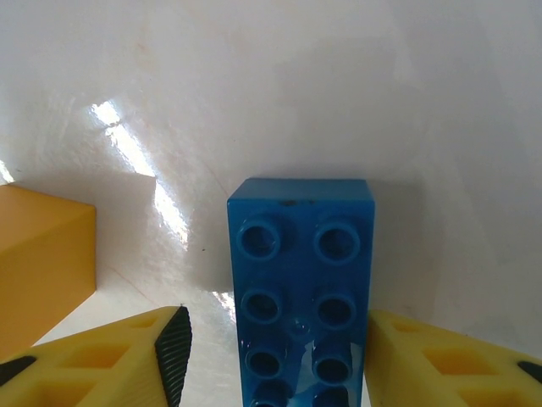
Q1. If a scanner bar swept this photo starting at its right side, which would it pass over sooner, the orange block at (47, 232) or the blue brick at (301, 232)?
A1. The blue brick

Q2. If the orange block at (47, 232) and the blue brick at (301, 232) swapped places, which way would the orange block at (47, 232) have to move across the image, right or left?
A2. Right

